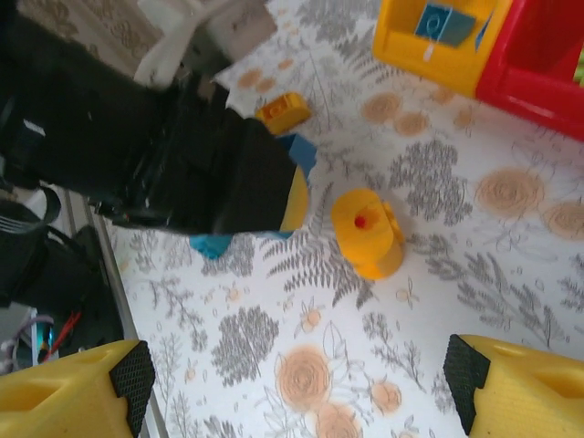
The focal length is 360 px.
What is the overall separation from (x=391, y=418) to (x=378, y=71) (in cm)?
32.0

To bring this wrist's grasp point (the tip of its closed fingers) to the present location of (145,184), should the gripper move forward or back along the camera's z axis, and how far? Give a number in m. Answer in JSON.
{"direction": "forward", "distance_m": 0.039}

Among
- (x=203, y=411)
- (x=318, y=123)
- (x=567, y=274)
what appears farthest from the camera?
(x=318, y=123)

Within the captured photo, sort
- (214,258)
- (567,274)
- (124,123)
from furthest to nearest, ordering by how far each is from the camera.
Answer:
(214,258) → (567,274) → (124,123)

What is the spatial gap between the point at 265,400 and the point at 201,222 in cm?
16.2

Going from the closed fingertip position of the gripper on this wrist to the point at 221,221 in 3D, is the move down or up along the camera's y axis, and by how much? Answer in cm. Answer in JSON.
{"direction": "up", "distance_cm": 3.5}

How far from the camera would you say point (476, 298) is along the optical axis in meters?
0.22

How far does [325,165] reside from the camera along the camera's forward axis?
0.34 m

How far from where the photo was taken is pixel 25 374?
71 mm

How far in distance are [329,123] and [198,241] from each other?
6.94 inches

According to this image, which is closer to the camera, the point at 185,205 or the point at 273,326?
the point at 185,205

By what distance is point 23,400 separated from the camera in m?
0.07

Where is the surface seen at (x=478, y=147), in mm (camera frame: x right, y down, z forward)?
(144, -56, 276)

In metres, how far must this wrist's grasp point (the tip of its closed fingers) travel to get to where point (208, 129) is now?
0.09

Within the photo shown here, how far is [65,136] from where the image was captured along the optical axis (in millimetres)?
128

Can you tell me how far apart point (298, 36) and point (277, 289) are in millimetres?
359

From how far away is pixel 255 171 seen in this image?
0.16 metres

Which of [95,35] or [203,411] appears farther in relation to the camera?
[95,35]

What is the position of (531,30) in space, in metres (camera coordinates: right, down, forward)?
(0.162, -0.129, 0.241)

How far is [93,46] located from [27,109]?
530 mm

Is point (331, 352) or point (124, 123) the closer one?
point (124, 123)

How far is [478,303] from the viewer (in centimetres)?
22.2

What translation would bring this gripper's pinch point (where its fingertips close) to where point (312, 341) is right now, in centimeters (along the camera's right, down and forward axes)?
(1.2, 5.4, 16.5)

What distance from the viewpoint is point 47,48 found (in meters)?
0.12

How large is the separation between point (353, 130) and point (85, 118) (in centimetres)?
25.9

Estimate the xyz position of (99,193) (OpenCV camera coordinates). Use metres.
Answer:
(-0.082, -0.010, 0.148)

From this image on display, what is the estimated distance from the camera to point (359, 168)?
0.32m
